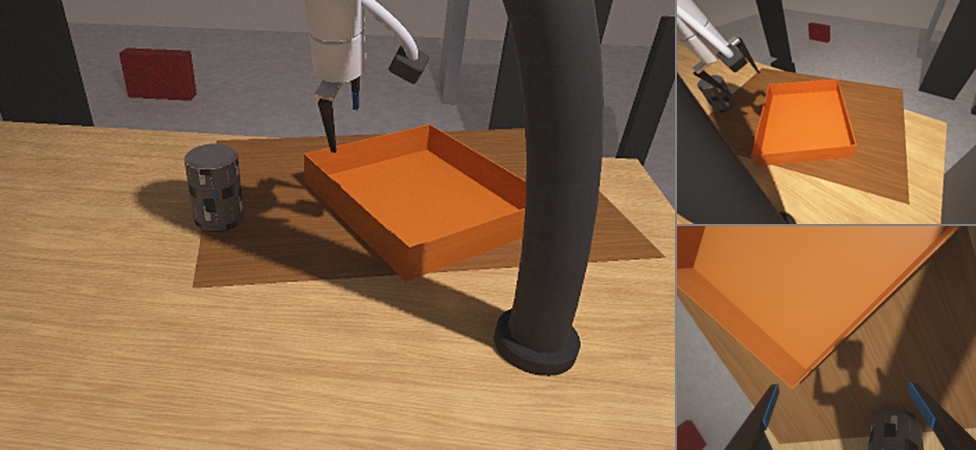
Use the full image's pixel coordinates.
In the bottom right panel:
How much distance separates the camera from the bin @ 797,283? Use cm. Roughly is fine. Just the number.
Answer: 27
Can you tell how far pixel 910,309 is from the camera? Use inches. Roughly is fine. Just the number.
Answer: 9
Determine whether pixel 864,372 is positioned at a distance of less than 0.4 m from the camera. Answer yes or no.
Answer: yes
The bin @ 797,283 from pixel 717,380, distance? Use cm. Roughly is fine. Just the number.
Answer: 213
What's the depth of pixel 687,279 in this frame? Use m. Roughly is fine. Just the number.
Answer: 0.30
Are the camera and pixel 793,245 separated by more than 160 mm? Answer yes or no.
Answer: yes
